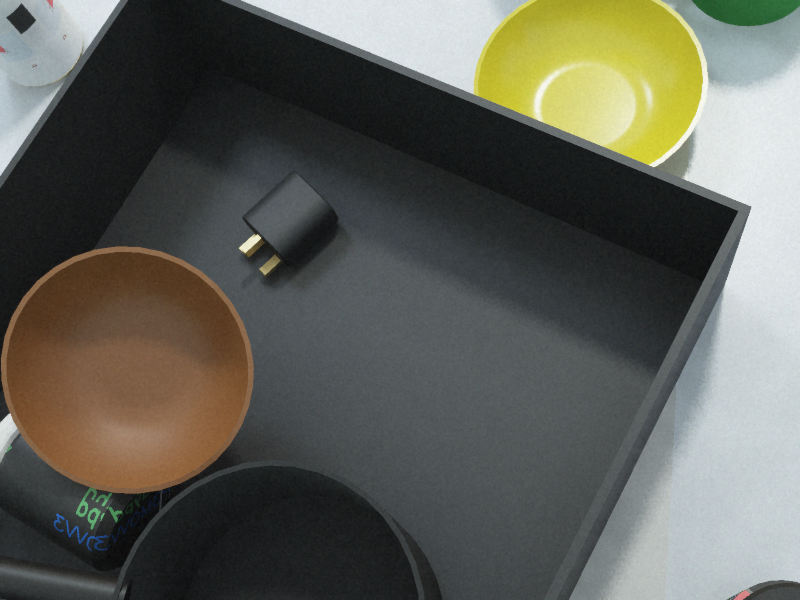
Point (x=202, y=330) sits 24.6 inches from the camera.
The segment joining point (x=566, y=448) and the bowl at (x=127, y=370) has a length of 10.6 inches.
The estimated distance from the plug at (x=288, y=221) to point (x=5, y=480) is 9.2 inches.
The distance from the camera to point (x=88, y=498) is 23.8 inches.
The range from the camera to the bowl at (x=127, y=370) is 24.8 inches.
